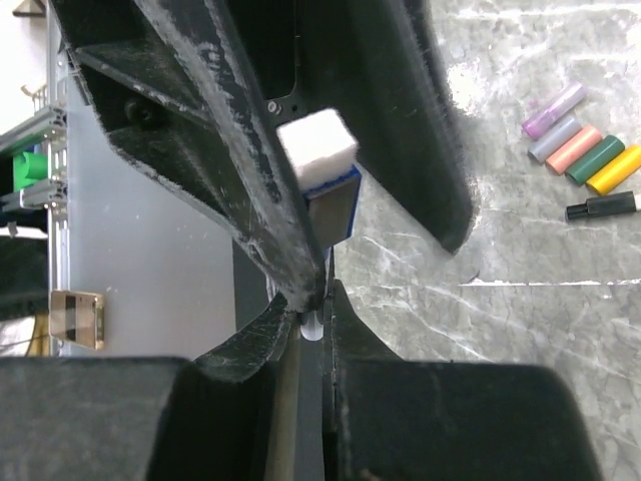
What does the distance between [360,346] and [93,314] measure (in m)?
0.58

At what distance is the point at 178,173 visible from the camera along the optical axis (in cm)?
9.8

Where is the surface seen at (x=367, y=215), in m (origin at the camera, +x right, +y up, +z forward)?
(0.032, 0.019, 0.325)

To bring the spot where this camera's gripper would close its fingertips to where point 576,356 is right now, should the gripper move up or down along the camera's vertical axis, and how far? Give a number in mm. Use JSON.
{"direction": "down", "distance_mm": 54}

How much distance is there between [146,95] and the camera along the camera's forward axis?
0.274 feet

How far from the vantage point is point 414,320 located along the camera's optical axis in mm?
300

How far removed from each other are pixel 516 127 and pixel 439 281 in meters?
0.12

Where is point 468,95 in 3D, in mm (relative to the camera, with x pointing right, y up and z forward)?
(101, 102, 282)

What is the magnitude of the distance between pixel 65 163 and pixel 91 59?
66.8 centimetres

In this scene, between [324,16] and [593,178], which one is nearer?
[324,16]

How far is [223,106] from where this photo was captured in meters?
0.06

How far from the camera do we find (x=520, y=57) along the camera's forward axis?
0.26 m

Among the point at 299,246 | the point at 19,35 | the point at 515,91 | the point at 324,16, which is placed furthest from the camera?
the point at 19,35

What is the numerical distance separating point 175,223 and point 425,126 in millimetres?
433

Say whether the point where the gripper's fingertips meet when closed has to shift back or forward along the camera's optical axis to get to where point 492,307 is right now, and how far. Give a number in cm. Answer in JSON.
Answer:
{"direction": "forward", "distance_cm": 12.0}

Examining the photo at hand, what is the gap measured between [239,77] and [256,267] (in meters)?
0.33

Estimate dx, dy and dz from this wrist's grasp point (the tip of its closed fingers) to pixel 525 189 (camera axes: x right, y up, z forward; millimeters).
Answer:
(136, 51, 110)

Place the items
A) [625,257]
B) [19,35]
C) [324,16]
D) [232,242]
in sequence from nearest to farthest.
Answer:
[324,16] < [625,257] < [232,242] < [19,35]

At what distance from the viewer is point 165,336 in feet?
1.53

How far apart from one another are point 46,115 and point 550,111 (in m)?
0.71

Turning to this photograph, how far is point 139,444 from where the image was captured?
3.0 centimetres

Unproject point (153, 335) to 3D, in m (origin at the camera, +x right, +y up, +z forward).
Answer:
(-0.214, -0.119, 0.481)

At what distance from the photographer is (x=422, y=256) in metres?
0.30

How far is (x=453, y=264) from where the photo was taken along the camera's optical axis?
0.934 ft

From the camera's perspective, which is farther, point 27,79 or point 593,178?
point 27,79

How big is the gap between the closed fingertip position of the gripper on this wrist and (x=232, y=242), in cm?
26.4

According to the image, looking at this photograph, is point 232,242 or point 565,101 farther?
point 232,242
